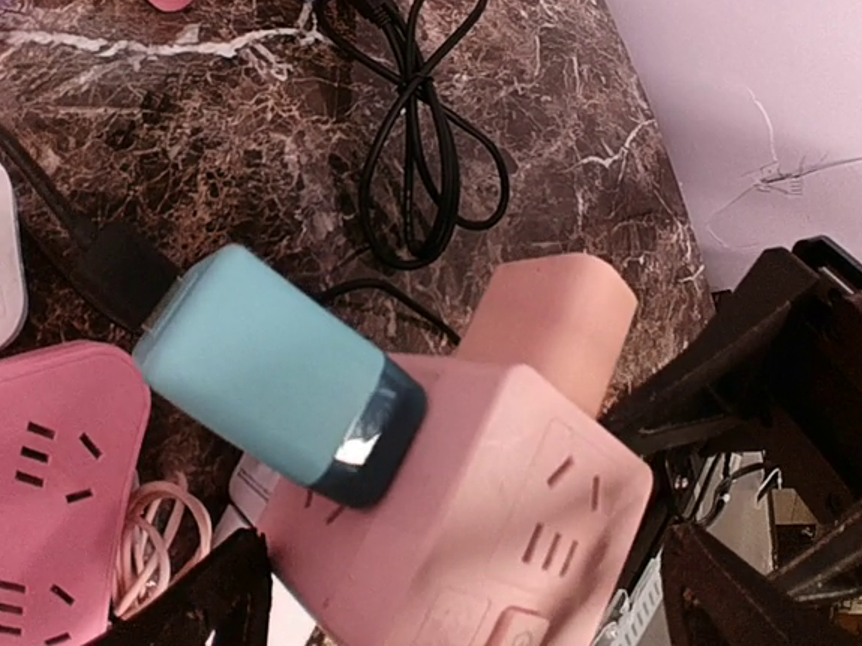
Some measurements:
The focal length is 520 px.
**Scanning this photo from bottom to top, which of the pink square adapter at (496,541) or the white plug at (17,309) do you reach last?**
the white plug

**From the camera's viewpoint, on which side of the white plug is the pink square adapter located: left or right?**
right

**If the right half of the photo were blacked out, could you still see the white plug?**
yes

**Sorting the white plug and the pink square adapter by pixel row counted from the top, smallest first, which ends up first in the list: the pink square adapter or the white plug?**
the white plug

